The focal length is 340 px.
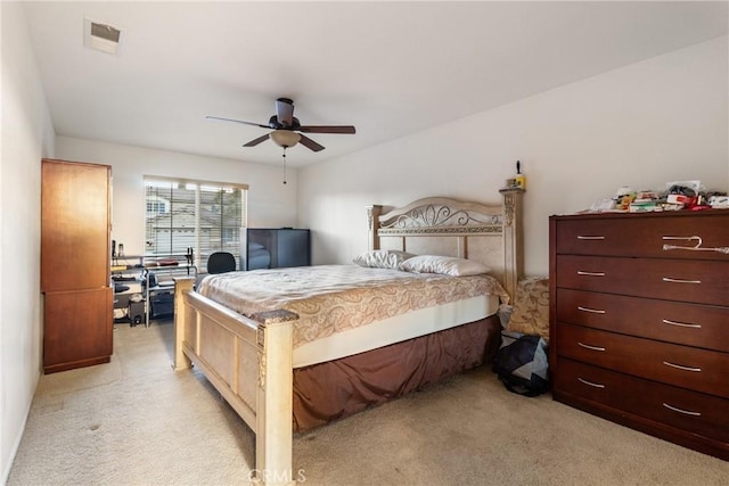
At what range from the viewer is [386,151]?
15.5ft

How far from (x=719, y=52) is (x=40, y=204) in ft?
17.2

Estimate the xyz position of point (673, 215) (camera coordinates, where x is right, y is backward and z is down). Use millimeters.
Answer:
(1790, -1948, -158)

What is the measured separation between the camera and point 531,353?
8.50 feet

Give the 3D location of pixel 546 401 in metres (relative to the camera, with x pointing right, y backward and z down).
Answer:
(1.33, -2.46, 1.16)

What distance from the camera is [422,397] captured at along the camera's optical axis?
2.53 m

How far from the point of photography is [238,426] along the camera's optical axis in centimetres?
213

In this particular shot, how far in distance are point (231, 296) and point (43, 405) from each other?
5.02 ft

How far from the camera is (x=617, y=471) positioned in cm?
172

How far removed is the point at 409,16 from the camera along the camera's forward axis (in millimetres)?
2018

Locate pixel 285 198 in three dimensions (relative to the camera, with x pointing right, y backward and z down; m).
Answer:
(-1.51, -6.44, -0.85)

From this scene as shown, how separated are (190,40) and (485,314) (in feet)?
10.4

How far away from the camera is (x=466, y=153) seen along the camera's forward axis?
147 inches

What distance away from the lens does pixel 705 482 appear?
1644 mm

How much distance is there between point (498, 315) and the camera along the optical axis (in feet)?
10.6

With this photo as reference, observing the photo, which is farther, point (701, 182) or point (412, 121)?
point (412, 121)

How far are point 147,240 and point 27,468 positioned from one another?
12.8 feet

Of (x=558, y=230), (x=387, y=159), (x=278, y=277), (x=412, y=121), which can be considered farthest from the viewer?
(x=387, y=159)

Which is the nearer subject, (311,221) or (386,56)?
(386,56)

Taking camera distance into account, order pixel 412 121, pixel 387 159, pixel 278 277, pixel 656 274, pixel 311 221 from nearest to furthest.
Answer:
pixel 656 274
pixel 278 277
pixel 412 121
pixel 387 159
pixel 311 221

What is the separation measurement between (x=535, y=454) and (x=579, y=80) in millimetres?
2864

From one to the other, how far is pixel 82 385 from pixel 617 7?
4.57 metres

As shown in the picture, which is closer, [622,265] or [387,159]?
[622,265]
